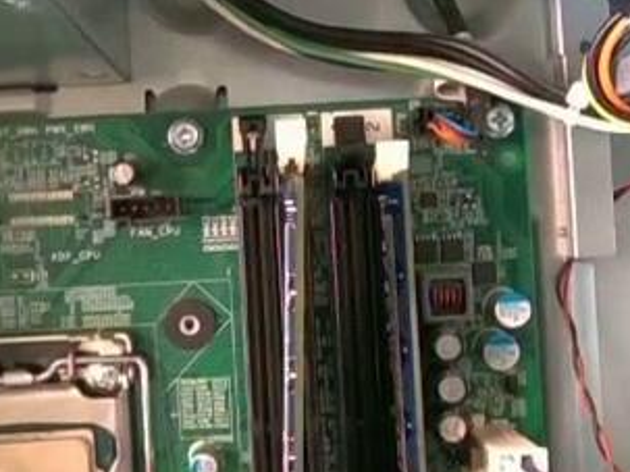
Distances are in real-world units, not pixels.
[request] Next, the distance between the spot at (150, 113) and the spot at (82, 321). Roughly is fine.
[reply] 5 cm
[request] What depth would a depth sensor at the camera report for the spot at (150, 113)? Roughly is fine.
[reply] 19 cm
[request] how far is the spot at (298, 86) from the spot at (445, 279) in real life
Roughly is fine.
[reply] 6 cm
[request] how far is it the spot at (154, 263) to the spot at (167, 32)
Roughly is fine.
[reply] 6 cm
[request] how about the spot at (154, 263), is it farther than 9 cm from the camera
Return a boolean.
[reply] True
[request] Give the depth of the spot at (111, 63) relative to the camera. Roughly is fine.
[reply] 17 cm
